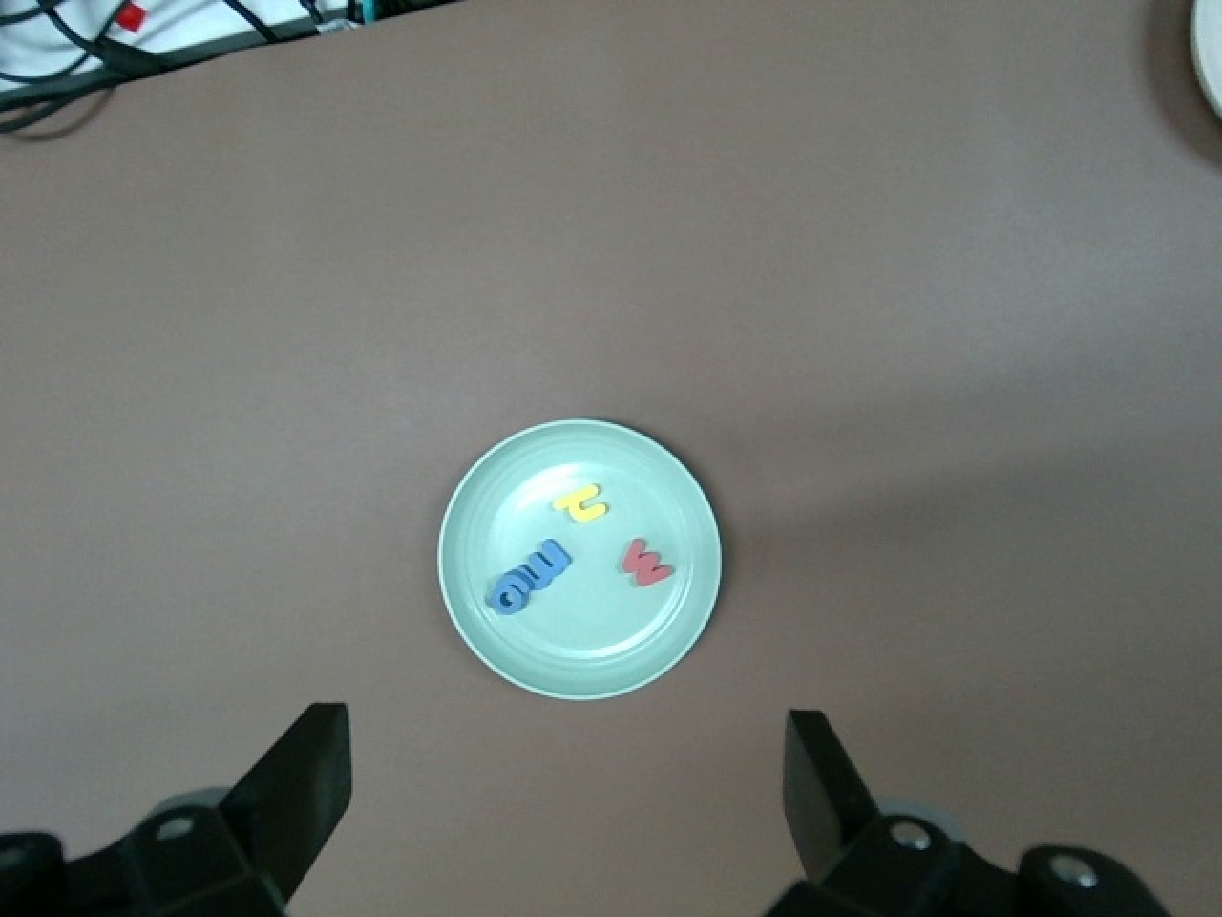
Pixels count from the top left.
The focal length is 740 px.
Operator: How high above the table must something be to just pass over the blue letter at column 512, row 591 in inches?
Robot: 0.6
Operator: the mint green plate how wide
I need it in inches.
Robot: 7.8
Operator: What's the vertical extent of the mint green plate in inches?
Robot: 0.8
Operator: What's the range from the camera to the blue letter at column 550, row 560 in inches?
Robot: 21.2
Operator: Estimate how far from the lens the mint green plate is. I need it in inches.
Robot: 21.4
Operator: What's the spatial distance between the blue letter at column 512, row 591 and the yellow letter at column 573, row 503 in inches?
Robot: 3.0
